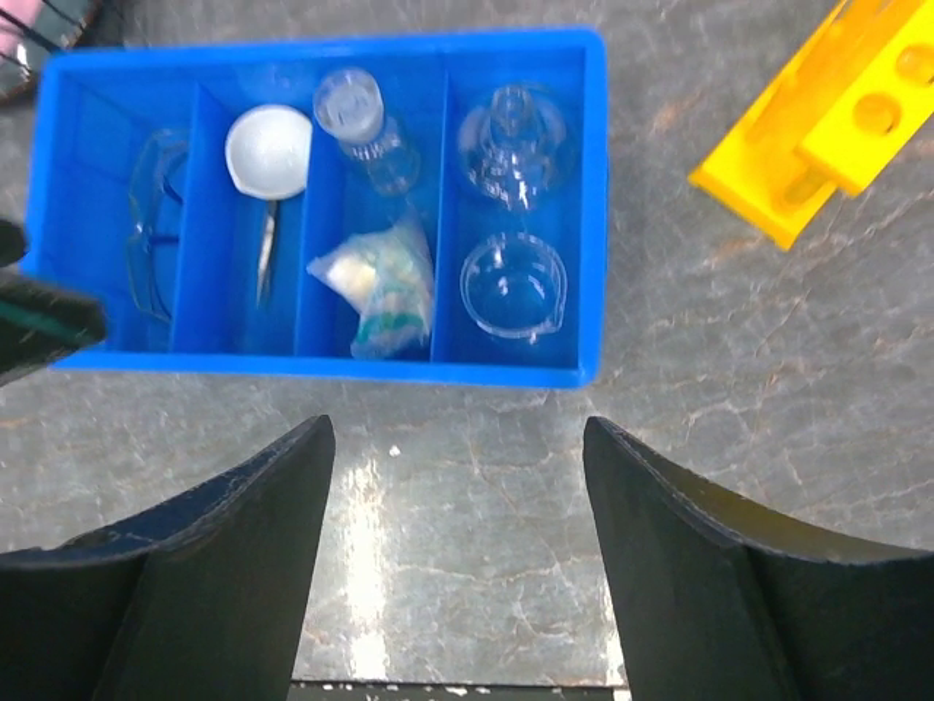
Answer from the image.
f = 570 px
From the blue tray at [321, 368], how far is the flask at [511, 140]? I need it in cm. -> Best guess: 16.6 cm.
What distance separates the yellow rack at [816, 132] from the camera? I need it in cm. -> Estimated at 28.0 cm.
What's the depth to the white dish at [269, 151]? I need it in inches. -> 15.5 in, roughly.
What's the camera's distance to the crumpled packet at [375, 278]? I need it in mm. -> Looks like 350 mm.
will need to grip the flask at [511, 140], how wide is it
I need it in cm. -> Looks like 6.7 cm.
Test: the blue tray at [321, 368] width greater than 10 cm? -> Yes
